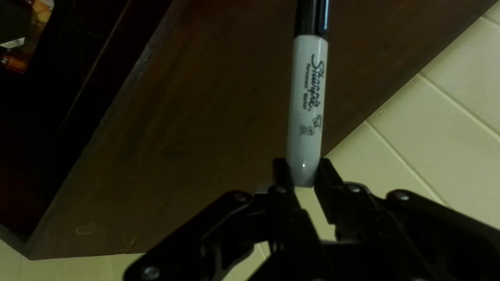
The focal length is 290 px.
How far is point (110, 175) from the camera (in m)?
0.248
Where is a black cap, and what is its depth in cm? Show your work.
Position in the image: (311, 17)
Edges: (295, 18), (328, 18)
Apparent span = 328 − 295 = 33 px
True span ≈ 1.7 cm
Depth = focal length × true span ÷ apparent span = 290 × 1.7 ÷ 33 = 14.9 cm
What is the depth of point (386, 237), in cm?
8.9
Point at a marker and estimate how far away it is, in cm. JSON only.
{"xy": [308, 98], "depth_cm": 15.5}
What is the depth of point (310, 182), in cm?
16.2
